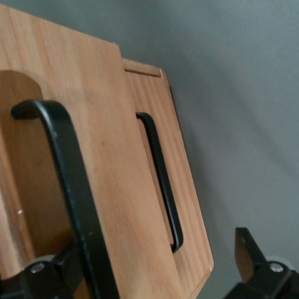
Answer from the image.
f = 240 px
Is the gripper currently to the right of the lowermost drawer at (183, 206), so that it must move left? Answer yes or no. No.
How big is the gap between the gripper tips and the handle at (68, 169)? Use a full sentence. From the fingertips, the distance to the handle at (68, 169) comes to 7.7 cm.
